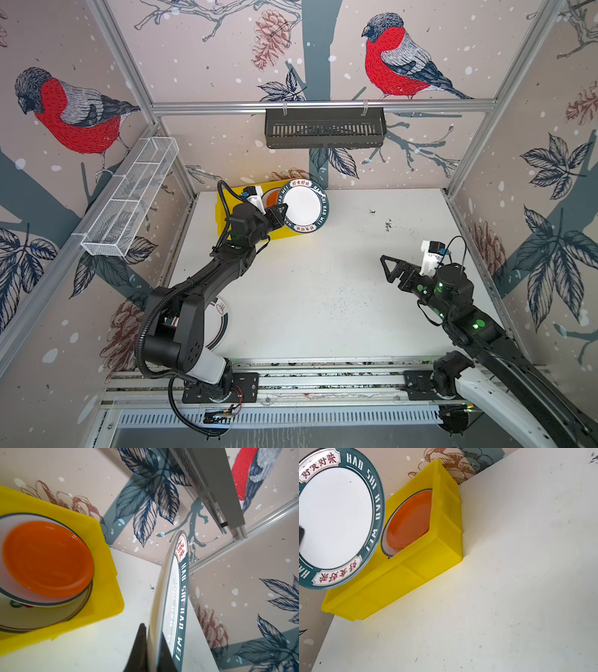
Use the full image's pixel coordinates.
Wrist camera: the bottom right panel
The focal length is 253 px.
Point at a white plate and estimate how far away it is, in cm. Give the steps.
Pixel: (332, 518)
Edges: (308, 454), (352, 578)
Size in pixels = √((352 − 308)² + (578 − 454)²) = 132 px
Real size ≈ 17.5 cm
Distance = focal length × real size ÷ size in pixels = 253 × 17.5 ÷ 132 = 33.5 cm
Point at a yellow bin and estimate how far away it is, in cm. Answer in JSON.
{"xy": [413, 572], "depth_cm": 49.7}
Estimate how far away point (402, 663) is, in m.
0.46
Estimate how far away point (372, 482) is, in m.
0.32
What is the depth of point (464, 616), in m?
0.42
